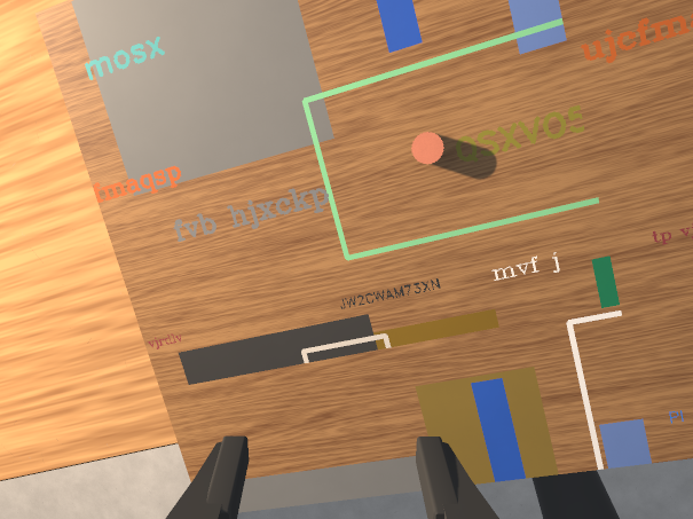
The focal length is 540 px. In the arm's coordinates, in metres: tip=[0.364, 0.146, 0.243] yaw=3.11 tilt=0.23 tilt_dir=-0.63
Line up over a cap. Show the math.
Cap: at (427, 148)
Spot straight below the gripper: (397, 255)
Error right in the picture ≈ 0.020 m
Error up in the picture ≈ 0.077 m
Picture right, in the arm's axes = (cos(yaw), sin(yaw)) = (cos(3.11), sin(3.11)) = (-1.000, 0.032)
Picture up, in the arm's axes = (-sin(yaw), cos(yaw)) = (-0.032, -1.000)
Move = error right × picture right + error up × picture up = 0.020 × (-1.000, 0.032) + 0.077 × (-0.032, -1.000) = (-0.022, -0.076) m
Target = tip + move = (0.364, 0.146) + (-0.022, -0.076) = (0.342, 0.070) m
Length of the move = √((-0.022)² + (-0.076)²) = 0.079 m
Lined up already (within 0.02 m)? 0.079 ≥ 0.02, so no
